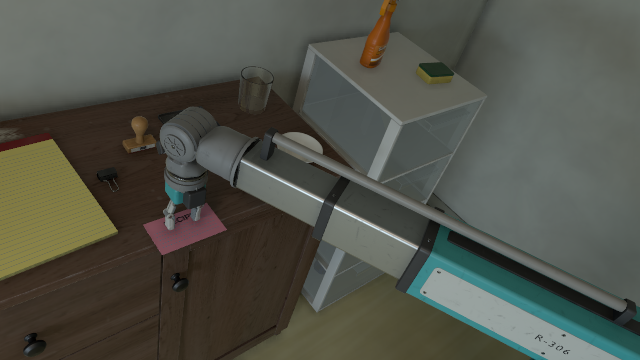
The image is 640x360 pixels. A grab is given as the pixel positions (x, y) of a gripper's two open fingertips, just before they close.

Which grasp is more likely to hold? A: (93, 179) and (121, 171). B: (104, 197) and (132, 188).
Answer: A

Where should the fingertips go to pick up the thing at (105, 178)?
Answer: [[89, 184], [125, 170]]

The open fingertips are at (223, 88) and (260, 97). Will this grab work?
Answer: No

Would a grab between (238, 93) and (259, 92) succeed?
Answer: No

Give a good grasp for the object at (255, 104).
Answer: [[236, 88], [270, 96]]

